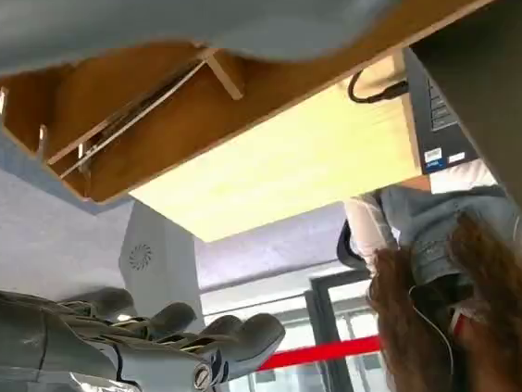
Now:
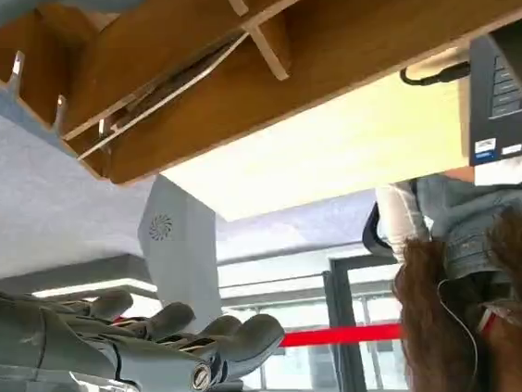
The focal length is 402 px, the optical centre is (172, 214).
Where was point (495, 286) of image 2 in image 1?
[461, 288]
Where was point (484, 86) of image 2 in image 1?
[423, 101]
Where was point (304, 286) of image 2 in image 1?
[286, 308]
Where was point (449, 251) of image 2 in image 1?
[416, 258]
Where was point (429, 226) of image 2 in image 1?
[397, 236]
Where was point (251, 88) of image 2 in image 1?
[211, 109]
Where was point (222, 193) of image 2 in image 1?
[198, 215]
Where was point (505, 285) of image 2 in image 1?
[469, 286]
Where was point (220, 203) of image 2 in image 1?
[196, 224]
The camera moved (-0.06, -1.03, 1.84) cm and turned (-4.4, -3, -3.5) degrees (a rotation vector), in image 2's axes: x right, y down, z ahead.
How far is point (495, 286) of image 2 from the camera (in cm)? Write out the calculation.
Match in image 1: (461, 288)
Lens distortion: small
Without the rotation = (461, 288) rotated by (4.4, 3, 3.5) degrees = (486, 277)
Disparity in x = 486 - 495 = -9 px, too small to triangulate
Depth ~ 59.7 cm
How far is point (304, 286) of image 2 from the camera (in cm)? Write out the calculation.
Match in image 1: (286, 308)
Lens distortion: small
Without the rotation = (286, 308) rotated by (4.4, 3, 3.5) degrees = (302, 285)
Disparity in x = 302 - 304 = -2 px, too small to triangulate
Depth ~ 384.7 cm
